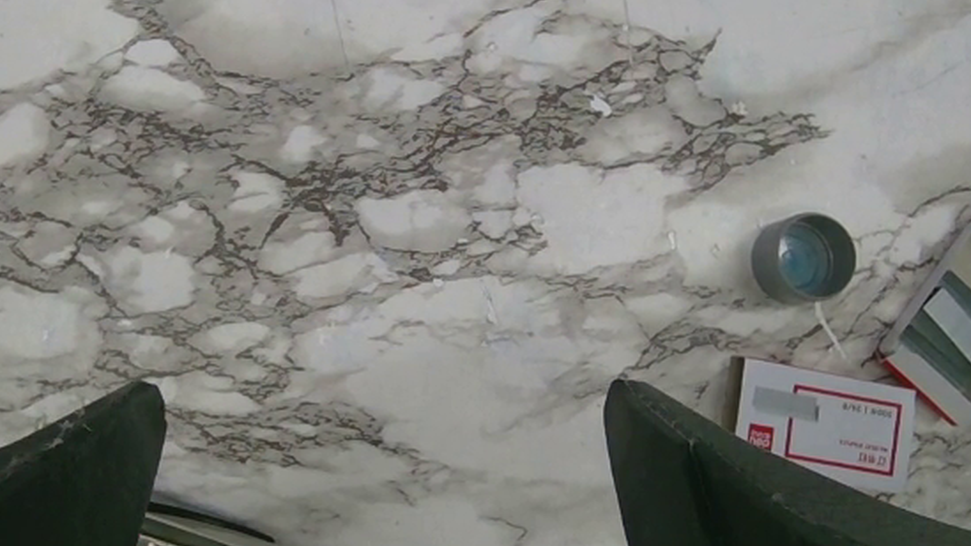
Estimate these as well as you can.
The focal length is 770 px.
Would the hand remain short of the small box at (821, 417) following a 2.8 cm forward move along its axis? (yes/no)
yes

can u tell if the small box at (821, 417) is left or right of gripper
right

